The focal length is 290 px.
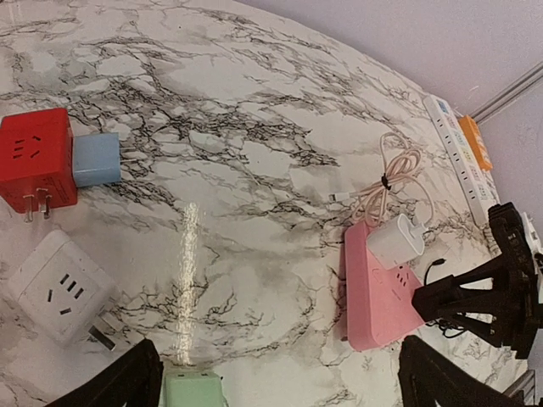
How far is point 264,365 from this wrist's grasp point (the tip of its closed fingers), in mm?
153

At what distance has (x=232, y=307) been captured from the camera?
0.760 ft

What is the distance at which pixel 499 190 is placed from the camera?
2.081 feet

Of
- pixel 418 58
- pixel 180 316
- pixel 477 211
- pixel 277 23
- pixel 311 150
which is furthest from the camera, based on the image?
pixel 418 58

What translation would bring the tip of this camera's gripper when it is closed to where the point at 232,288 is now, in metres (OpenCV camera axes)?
(-0.039, 0.015, 0.144)

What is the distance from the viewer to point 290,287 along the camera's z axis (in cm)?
26.1

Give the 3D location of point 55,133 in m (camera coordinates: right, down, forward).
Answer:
(-0.160, -0.055, 0.160)

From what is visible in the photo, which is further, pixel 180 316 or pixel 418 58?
pixel 418 58

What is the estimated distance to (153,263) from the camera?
21.7cm

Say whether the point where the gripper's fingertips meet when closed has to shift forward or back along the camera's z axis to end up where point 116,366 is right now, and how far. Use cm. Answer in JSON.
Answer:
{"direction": "back", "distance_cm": 2.3}

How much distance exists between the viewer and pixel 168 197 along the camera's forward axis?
24.3cm

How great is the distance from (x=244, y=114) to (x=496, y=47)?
0.651m

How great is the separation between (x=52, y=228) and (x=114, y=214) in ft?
0.188

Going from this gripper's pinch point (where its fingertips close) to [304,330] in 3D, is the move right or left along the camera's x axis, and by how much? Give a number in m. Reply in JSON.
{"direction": "right", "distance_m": 0.024}

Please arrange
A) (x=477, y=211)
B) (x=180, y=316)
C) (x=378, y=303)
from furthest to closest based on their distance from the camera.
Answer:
(x=477, y=211) > (x=378, y=303) > (x=180, y=316)

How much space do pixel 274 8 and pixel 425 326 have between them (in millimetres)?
577

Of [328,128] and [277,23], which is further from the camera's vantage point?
[277,23]

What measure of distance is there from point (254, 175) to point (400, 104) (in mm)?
380

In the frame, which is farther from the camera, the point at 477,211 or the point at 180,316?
the point at 477,211

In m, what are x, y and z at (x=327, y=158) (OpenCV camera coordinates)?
(0.063, -0.062, 0.347)

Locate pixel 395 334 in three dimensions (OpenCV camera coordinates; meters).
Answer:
(0.111, 0.117, 0.235)

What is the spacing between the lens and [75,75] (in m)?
0.240

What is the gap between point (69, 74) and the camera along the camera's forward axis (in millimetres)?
238

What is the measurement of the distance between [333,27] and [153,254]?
528 millimetres

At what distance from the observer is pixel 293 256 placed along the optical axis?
0.276 meters

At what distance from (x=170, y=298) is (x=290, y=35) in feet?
1.465

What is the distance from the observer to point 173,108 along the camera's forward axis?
0.918 feet
